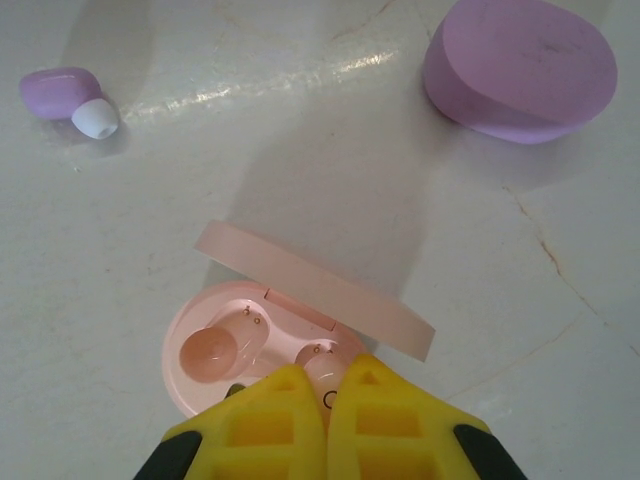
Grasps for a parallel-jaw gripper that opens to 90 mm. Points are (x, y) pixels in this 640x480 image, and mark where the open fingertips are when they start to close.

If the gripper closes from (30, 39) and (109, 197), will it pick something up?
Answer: Yes

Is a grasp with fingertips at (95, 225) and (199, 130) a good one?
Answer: No

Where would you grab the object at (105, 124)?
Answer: [[25, 157], [133, 68]]

